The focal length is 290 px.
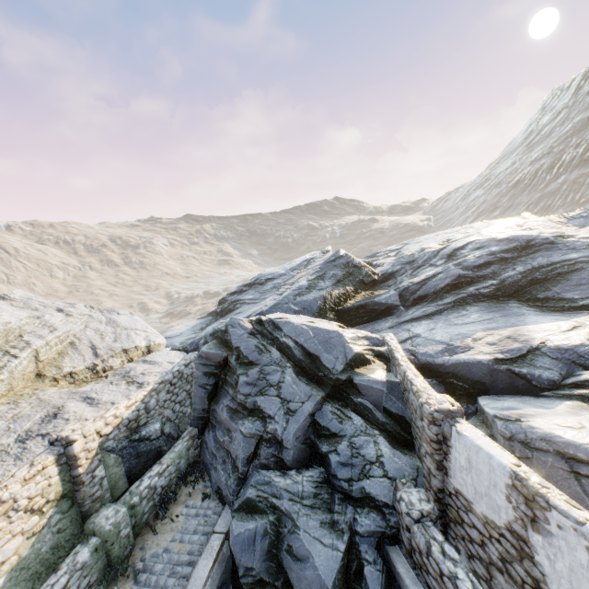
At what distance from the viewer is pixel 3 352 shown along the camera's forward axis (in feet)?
39.0

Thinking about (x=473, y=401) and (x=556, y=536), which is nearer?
(x=556, y=536)

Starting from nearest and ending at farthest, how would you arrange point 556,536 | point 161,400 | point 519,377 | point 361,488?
point 556,536
point 361,488
point 519,377
point 161,400

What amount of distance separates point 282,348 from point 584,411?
26.8ft

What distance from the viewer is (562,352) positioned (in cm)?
908

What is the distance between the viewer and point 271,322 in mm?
10773

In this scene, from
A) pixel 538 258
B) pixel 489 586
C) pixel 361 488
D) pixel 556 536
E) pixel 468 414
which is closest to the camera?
pixel 556 536

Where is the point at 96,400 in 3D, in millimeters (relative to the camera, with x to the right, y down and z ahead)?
(-6961, 3731, 10336)

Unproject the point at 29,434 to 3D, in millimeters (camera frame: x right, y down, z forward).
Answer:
(-7917, 4200, 8812)

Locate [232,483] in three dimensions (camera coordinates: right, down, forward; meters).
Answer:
(-1.72, 5.23, 8.14)

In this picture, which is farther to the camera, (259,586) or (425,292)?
(425,292)

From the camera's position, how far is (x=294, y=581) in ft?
21.3

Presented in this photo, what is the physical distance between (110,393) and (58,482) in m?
4.35

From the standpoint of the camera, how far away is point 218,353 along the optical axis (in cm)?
1032

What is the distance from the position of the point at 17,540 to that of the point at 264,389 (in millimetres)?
5896

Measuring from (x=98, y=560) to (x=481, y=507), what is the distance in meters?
8.22

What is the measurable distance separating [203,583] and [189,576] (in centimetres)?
52

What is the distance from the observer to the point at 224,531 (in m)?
7.46

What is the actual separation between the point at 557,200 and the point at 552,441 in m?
88.4

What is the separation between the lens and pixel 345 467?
7500mm

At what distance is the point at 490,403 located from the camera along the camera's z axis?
873 centimetres

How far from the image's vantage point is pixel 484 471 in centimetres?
519

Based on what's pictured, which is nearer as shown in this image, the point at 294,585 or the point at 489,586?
the point at 489,586
